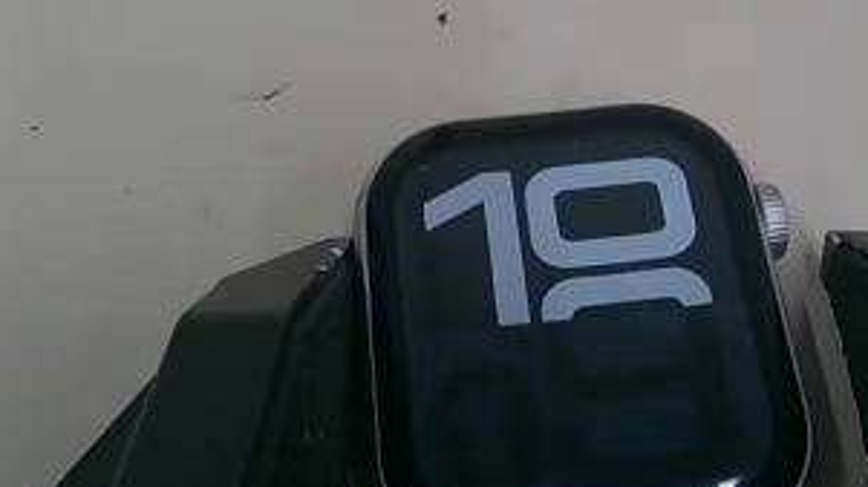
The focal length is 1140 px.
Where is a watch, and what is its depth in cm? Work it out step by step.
Position in the image: (586, 390)
Opposite edges: (370, 367), (786, 325)
Apparent size = sqrt((786 - 370)^2 + (367 - 325)^2) = 418 px
True size: about 3.5 cm
Distance from the camera = focal length * true size / apparent size = 1140 * 3.5 / 418 = 9.5 cm
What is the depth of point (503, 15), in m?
0.120
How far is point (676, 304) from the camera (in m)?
0.095
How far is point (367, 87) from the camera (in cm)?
11.7
